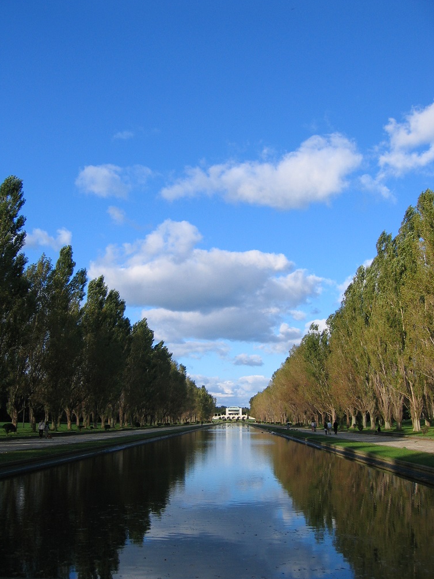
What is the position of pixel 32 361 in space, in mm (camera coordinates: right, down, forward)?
(-14201, 5520, 42277)

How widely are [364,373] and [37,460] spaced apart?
35.5m

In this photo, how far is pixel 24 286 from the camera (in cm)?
3820

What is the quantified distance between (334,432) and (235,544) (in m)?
45.4

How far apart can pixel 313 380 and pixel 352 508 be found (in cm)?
5642

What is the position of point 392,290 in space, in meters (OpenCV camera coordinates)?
(13.42, 0.11, 41.95)

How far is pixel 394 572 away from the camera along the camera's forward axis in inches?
256

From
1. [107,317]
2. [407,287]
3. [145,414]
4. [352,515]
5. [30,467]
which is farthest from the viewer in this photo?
[145,414]

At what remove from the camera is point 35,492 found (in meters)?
13.0

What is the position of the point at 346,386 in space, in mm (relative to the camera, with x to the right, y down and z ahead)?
(12401, 9314, 52751)

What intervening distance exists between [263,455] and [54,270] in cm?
2763

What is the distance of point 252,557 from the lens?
7.20 metres

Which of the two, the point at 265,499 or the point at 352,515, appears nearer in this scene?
the point at 352,515

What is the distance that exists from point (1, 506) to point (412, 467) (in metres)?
12.6

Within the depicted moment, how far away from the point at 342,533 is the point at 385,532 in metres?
0.68

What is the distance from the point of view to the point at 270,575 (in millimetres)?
6374

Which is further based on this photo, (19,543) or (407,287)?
(407,287)

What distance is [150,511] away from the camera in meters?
10.6

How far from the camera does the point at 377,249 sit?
4785cm

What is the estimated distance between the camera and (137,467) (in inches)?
768

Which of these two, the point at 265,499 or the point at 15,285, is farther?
the point at 15,285

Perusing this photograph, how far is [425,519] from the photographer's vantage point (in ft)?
31.9

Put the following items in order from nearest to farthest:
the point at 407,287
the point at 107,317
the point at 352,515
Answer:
the point at 352,515
the point at 407,287
the point at 107,317
